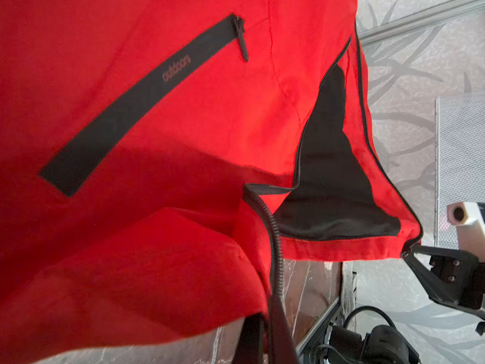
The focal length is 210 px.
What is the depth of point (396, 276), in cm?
64.7
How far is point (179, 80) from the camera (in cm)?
13.1
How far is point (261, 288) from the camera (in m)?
0.082
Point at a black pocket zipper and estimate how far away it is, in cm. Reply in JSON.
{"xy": [77, 159], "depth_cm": 9.6}
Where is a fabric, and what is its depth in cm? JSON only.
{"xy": [67, 237], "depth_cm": 9.4}
